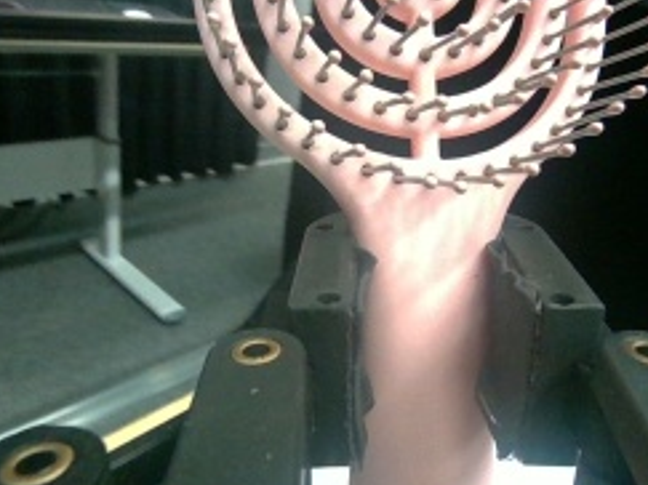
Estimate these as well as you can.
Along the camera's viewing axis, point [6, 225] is 6.1 ft out.
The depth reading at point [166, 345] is 4.8 ft.
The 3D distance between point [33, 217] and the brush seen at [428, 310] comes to 6.9 ft.
